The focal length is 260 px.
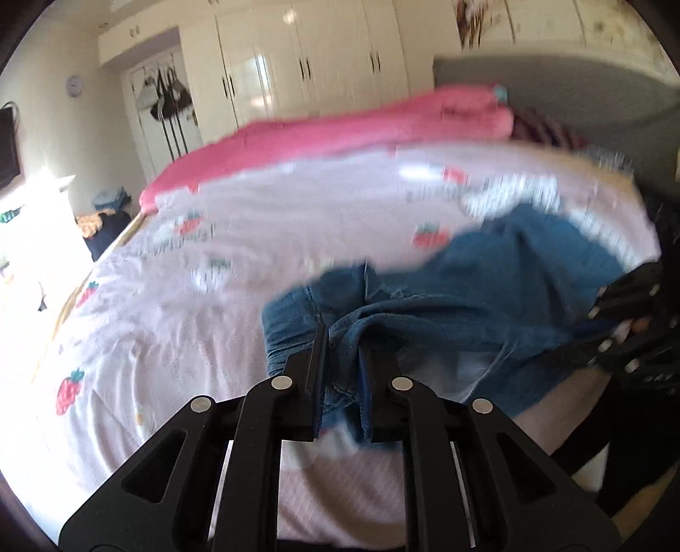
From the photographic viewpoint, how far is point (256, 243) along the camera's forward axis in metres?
0.38

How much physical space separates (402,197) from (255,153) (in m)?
0.52

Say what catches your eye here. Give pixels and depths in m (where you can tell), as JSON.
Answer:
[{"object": "pants", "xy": [468, 297]}, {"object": "pale pink strawberry-print sheet", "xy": [213, 297], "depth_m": 0.287}]

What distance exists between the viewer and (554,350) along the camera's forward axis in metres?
0.13

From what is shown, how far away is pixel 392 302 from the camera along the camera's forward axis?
0.13 m

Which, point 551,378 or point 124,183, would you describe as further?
point 124,183

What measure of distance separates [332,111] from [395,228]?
2.64 metres

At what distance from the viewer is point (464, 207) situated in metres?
0.39

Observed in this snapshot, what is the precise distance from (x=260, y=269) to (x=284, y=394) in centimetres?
26.9

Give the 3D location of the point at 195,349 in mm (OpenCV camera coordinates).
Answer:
(-141, 77, 221)

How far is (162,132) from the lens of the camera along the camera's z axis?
234.6 cm

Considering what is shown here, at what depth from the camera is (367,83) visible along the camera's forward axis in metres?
2.33

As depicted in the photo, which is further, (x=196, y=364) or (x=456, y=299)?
(x=196, y=364)

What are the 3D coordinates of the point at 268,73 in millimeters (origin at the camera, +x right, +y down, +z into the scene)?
(-704, -1978, 2000)

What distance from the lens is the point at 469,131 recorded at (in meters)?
0.84

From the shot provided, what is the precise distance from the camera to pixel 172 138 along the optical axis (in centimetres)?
244.5

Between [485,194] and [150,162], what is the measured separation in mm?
3587

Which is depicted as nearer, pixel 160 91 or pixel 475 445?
pixel 475 445
